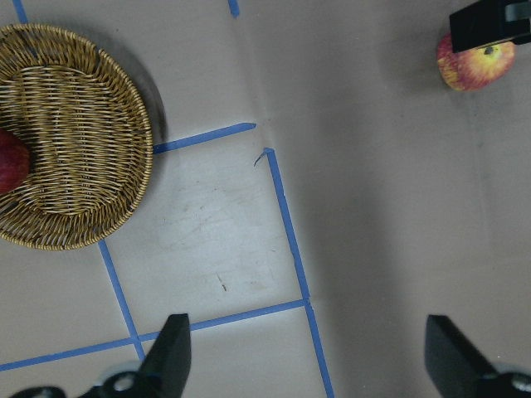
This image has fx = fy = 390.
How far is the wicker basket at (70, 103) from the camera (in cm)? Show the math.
Actual size ≈ 23.6 cm
Edges: (76, 34), (76, 247)
Apparent size = 247 - 34 = 213 px
Distance from the camera = focal length × actual size / apparent size = 390 × 23.6 / 213 = 43.2 cm
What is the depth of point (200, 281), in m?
0.502
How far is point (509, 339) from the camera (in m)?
0.510
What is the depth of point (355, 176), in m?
0.467
